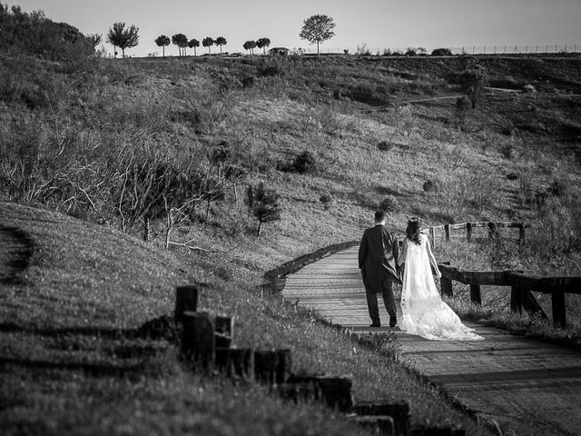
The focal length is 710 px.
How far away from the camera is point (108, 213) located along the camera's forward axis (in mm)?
23391

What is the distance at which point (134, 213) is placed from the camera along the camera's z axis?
23938 millimetres

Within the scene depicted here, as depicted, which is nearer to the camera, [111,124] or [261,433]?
[261,433]

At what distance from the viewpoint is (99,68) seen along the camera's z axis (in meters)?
56.5

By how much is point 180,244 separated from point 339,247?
12379mm

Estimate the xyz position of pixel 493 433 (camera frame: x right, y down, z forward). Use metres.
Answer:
(2.23, 2.37, 7.77)

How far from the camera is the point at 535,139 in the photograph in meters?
76.3

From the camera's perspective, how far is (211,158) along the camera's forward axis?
128ft

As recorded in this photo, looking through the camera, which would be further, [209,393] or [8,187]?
[8,187]

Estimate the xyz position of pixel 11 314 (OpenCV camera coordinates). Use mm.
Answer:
(-2810, 973, 7109)

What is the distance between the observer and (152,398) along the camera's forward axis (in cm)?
462

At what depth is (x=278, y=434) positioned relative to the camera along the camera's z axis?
158 inches

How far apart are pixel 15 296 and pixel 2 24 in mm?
50735

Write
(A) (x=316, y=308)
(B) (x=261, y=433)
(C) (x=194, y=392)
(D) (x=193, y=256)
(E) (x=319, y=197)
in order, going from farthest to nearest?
(E) (x=319, y=197)
(D) (x=193, y=256)
(A) (x=316, y=308)
(C) (x=194, y=392)
(B) (x=261, y=433)

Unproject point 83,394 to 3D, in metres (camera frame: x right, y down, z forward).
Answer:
(-1.38, 1.17, 4.68)

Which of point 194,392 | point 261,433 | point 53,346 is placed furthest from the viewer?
point 53,346

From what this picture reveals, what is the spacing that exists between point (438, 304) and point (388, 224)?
99.2 feet

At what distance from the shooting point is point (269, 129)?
186 ft

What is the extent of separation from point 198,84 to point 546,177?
32052mm

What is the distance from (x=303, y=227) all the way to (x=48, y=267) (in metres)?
29.8

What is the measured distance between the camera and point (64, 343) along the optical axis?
6156 millimetres

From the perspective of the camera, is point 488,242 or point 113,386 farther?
point 488,242

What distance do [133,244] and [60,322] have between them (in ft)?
25.9
